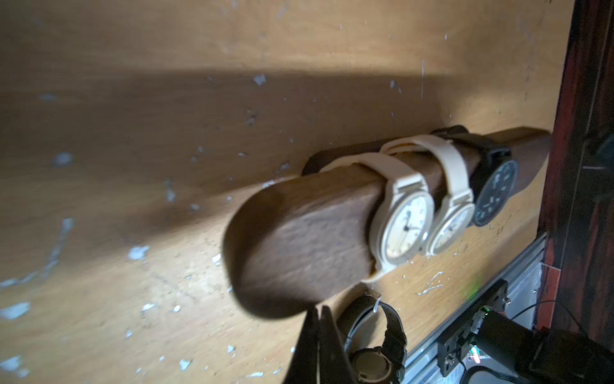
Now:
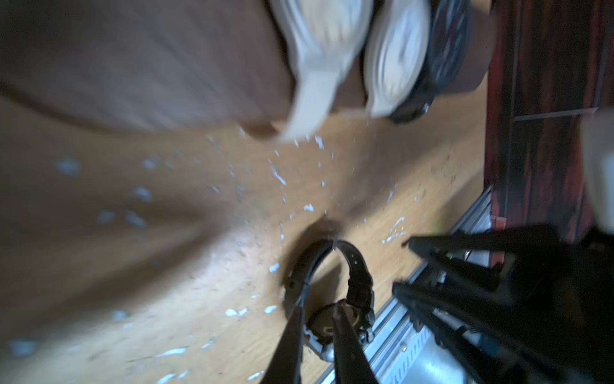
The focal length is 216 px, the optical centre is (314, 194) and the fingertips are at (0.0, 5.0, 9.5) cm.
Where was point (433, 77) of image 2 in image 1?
[478, 218]
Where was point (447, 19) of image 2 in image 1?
[493, 185]
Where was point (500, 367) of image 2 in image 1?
out of view
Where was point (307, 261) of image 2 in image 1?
[351, 316]
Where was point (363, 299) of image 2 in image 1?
[396, 355]
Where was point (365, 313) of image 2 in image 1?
[396, 369]
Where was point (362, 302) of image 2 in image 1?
[395, 357]
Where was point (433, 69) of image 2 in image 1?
[477, 216]
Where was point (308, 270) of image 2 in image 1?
[351, 325]
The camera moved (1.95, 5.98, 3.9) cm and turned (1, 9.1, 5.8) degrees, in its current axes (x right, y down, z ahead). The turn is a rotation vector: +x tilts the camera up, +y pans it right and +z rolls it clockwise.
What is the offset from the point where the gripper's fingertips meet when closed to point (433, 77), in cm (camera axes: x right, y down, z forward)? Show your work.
Match in image 1: (478, 218)
Lens distortion: small
Corrected for the turn = (478, 218) rotated by (-1, -9.1, -5.8) degrees = (431, 206)
Shift in y = 206 - 77 = 129 px
Pixels from centre = 206 - 194 = 12 px
Depth = (focal length * move down - pixels from centre * move ahead) / shift = (216 * 5.98 - 12 * 3.9) / 129 = (1291.68 - 46.8) / 129 = 1244.88 / 129 = 9.7 cm
Right of the camera ~ 5.3 cm
Down from the camera ~ -4.9 cm
Offset = (right, down, depth) - fingertips = (5.3, -4.9, 9.7) - (0.0, 5.0, 9.5) = (5.3, -9.9, 0.2) cm
Is that point where the fingertips would close? no
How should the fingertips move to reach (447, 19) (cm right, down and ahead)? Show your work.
Match in image 1: (493, 185)
Lens distortion: small
Corrected for the turn = (493, 185) rotated by (-1, -9.1, -5.8) degrees = (440, 175)
Shift in y = 175 - 19 = 156 px
Pixels from centre = 175 - 194 = -19 px
Depth = (focal length * move down - pixels from centre * move ahead) / shift = (216 * 5.98 - (-19) * 3.9) / 156 = (1291.68 - (-74.1)) / 156 = 1365.78 / 156 = 8.8 cm
Right of the camera ~ 5.4 cm
Down from the camera ~ -6.8 cm
Offset = (right, down, depth) - fingertips = (5.4, -6.8, 8.8) - (0.0, 5.0, 9.5) = (5.4, -11.8, -0.7) cm
Is that point where the fingertips would close? no
